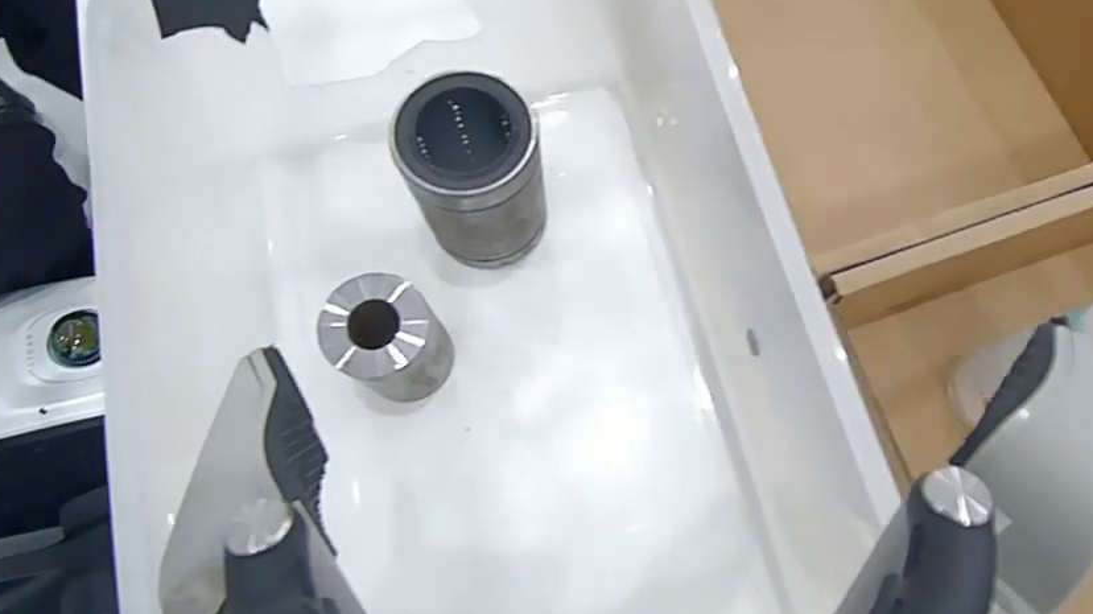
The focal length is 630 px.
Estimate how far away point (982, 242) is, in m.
0.22
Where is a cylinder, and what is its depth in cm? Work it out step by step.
Pixel: (466, 143)
Endpoints: (434, 80), (522, 256)
Apparent span = √((522 − 434)² + (256 − 80)²) = 197 px
Physical span ≈ 7.5 cm
Distance = focal length × physical span ÷ apparent span = 630 × 7.5 ÷ 197 = 24.0 cm
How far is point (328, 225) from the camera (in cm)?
27.5
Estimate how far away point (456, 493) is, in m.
0.25
